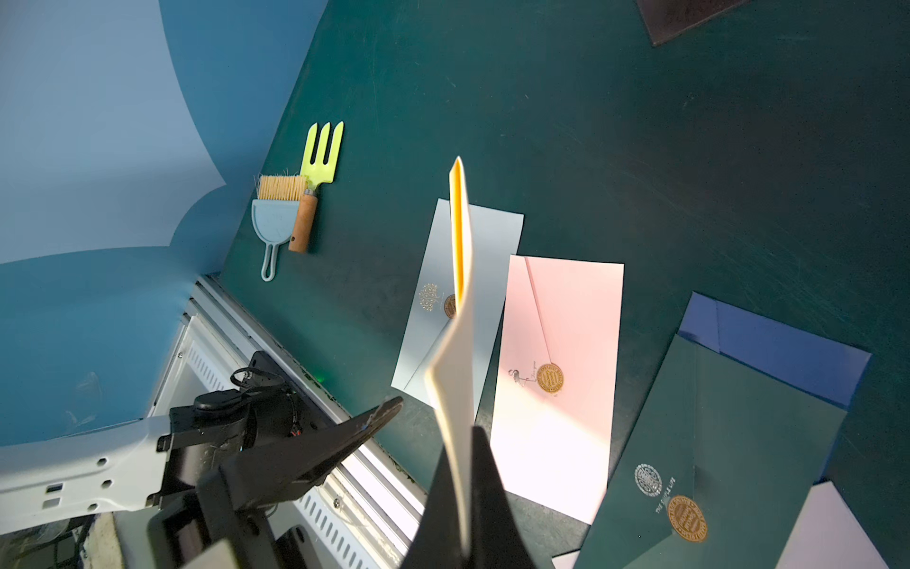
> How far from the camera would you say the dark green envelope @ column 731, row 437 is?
10.0 in or so.
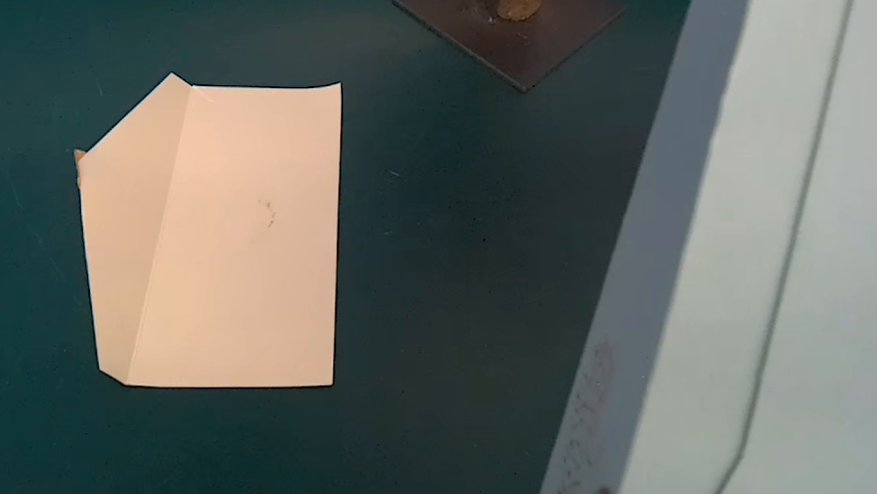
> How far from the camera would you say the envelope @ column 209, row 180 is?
16.6 in or so.
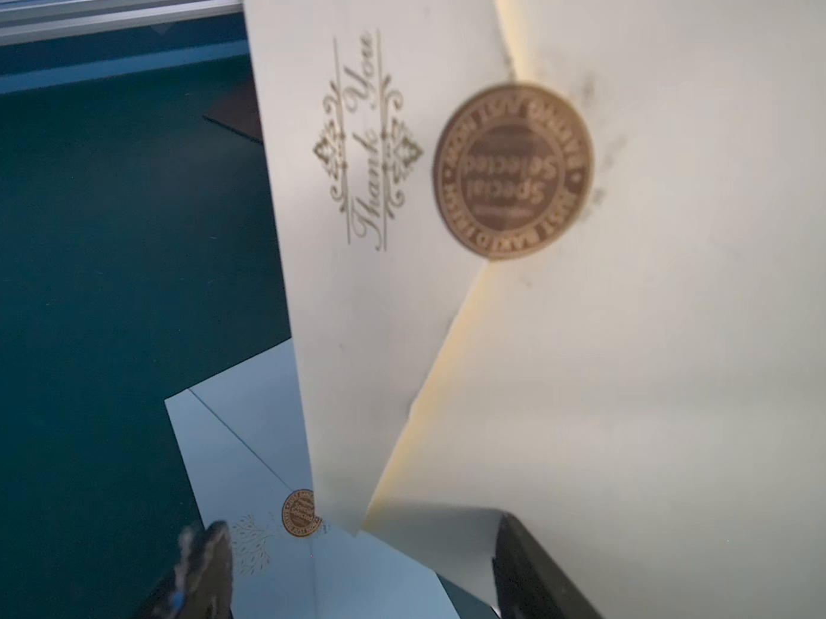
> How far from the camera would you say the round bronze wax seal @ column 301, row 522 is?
9.7 in or so.
